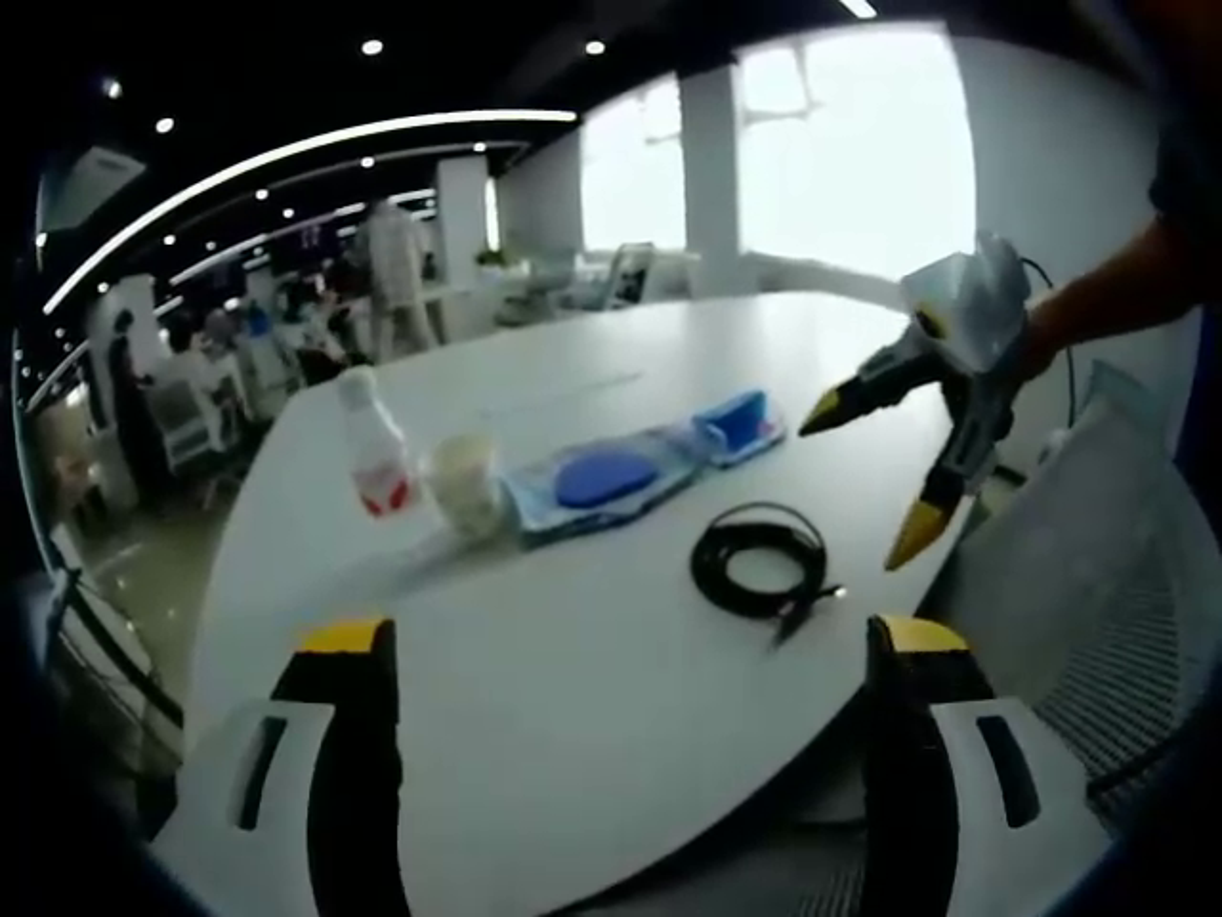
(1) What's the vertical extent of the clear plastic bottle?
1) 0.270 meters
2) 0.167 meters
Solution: 2) 0.167 meters
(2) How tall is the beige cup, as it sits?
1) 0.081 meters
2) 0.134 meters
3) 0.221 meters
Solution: 1) 0.081 meters
